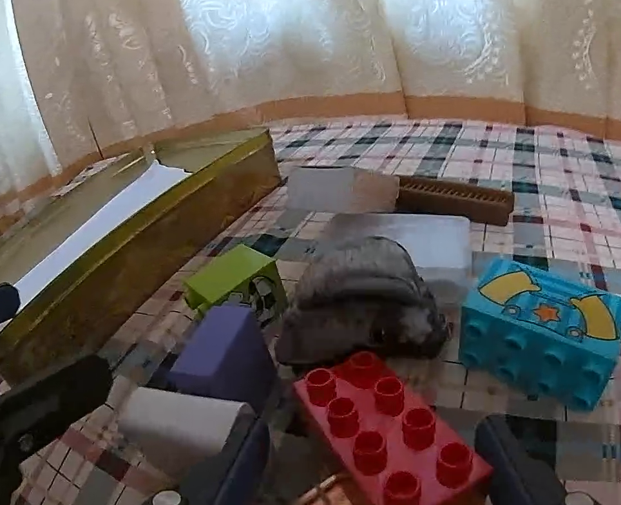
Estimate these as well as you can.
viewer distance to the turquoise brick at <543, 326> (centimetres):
12.1
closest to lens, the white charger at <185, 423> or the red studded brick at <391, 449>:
red studded brick
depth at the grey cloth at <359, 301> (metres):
0.143
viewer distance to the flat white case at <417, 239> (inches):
7.8
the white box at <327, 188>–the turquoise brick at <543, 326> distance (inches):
5.1
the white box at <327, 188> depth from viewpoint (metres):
0.210
